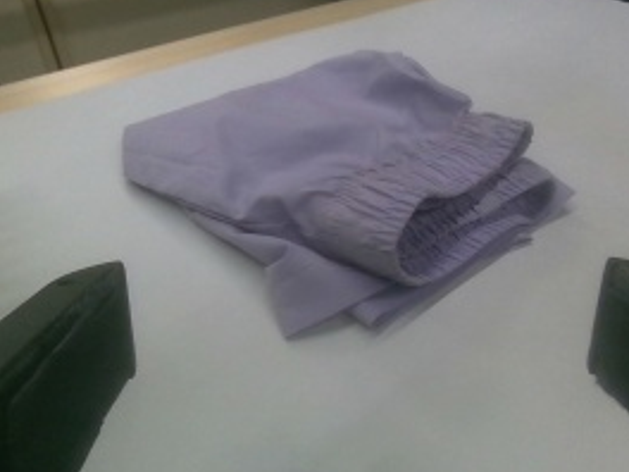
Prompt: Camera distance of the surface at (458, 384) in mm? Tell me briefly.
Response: 193 millimeters.

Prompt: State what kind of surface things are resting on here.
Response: A white tabletop

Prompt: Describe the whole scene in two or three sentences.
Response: A folded piece of light purple fabric with a gathered, elasticated edge lies on a pale, flat surface. Two dark gripper fingers show at the left and right edges of the view. A strip of light wood runs along the far edge of the surface.

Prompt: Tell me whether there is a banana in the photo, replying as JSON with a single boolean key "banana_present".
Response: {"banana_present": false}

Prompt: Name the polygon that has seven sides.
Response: A heptagon

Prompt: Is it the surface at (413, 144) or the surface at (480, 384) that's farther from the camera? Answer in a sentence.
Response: I'd go with the surface at (413, 144).

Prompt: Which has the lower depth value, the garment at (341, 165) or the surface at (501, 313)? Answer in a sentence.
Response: The surface at (501, 313) is in front.

